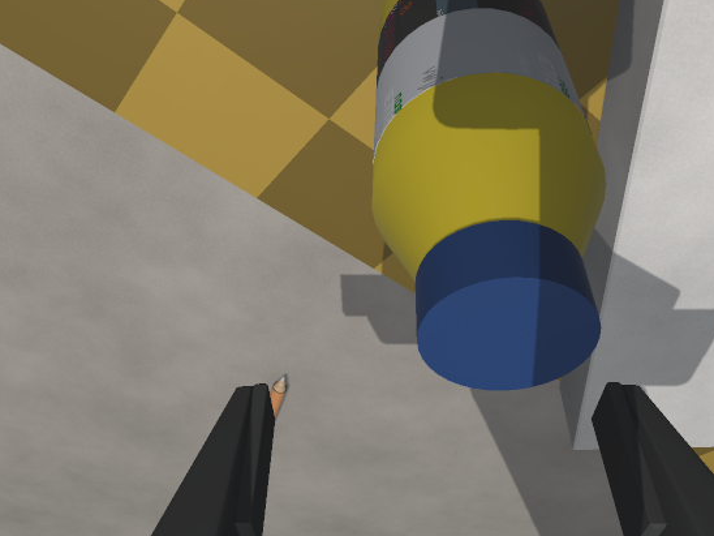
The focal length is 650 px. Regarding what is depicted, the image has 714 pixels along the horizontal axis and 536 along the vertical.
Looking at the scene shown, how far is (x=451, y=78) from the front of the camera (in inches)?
4.96

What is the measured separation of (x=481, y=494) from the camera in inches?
15.82

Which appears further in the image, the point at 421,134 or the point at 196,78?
the point at 196,78

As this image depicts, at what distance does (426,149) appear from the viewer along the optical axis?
0.390ft

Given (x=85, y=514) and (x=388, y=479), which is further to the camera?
(x=85, y=514)

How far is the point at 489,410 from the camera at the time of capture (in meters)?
0.34

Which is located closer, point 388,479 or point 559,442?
point 559,442

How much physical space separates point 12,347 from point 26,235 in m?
0.08

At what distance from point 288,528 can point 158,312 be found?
9.02 inches

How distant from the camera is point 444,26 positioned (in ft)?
0.47

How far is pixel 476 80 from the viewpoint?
12.3cm

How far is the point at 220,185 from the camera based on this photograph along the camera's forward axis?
238 mm

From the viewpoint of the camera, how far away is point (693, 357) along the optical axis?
239 mm

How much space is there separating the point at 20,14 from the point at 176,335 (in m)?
0.15

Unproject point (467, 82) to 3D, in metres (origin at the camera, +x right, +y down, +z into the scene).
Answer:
(0.021, -0.035, 0.123)

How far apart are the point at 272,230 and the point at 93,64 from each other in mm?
86

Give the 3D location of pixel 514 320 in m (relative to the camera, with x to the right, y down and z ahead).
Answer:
(0.025, 0.008, 0.105)

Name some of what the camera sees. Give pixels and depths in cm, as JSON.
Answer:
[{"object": "bottle", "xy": [485, 172], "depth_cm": 11.3}]
